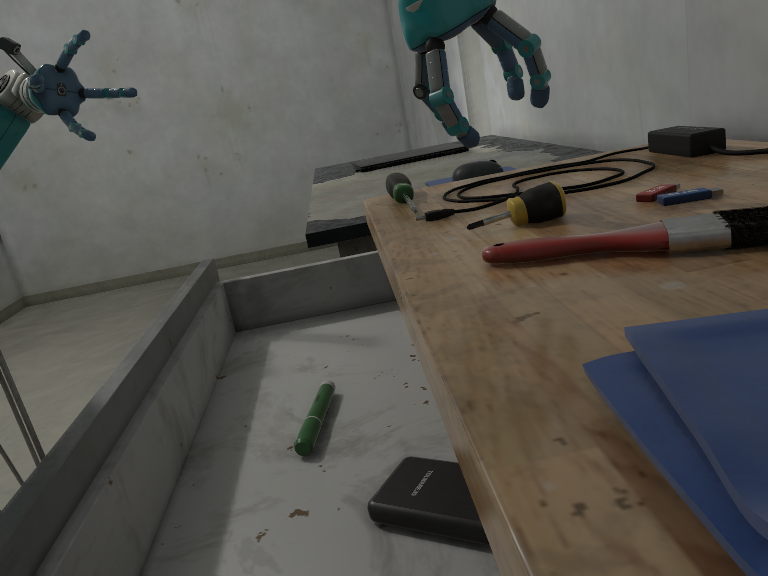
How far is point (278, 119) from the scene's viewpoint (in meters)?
4.30

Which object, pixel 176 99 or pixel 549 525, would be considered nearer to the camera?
pixel 549 525

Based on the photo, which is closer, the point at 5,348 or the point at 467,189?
the point at 467,189

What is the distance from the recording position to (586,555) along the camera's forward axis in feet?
0.60

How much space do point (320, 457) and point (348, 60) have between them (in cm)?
404.5

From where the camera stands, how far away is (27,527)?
34.6cm

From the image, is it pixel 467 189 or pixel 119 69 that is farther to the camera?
pixel 119 69

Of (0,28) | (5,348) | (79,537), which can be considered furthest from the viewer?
(0,28)

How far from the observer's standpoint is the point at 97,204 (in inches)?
170.93

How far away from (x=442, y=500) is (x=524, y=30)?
369 millimetres

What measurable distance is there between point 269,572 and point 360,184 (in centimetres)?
126.8

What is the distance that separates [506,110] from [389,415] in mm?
1749

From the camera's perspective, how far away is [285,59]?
13.788 feet

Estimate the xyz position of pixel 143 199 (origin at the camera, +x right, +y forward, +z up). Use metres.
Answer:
(-1.642, 4.360, 0.604)

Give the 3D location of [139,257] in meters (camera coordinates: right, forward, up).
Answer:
(-1.708, 4.463, 0.213)

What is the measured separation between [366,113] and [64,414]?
9.016 ft

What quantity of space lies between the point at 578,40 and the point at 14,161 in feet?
13.13

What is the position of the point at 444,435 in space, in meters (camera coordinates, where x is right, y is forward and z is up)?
(0.052, 0.552, -0.127)

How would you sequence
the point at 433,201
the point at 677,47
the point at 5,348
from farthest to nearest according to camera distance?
the point at 5,348
the point at 677,47
the point at 433,201

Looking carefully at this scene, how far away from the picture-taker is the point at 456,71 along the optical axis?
251.5cm

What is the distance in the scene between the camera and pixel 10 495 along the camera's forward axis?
1936 millimetres

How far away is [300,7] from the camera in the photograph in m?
4.13

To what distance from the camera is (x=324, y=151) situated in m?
4.38
